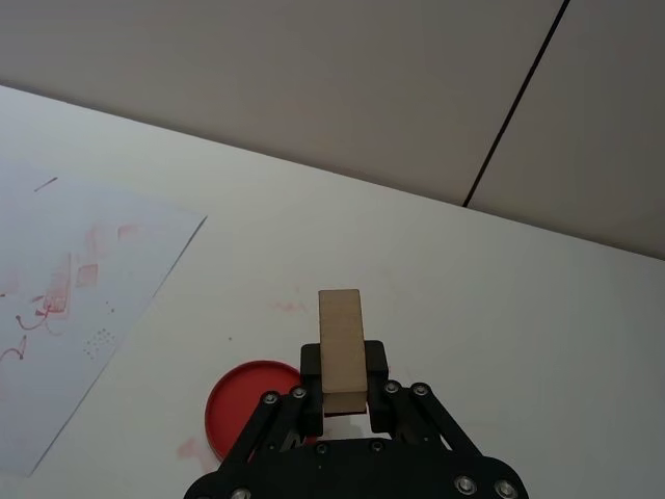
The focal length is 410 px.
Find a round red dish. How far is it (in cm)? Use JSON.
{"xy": [236, 392], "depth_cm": 23.4}
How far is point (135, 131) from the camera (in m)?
0.357
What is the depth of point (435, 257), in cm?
34.1
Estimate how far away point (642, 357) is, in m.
0.328
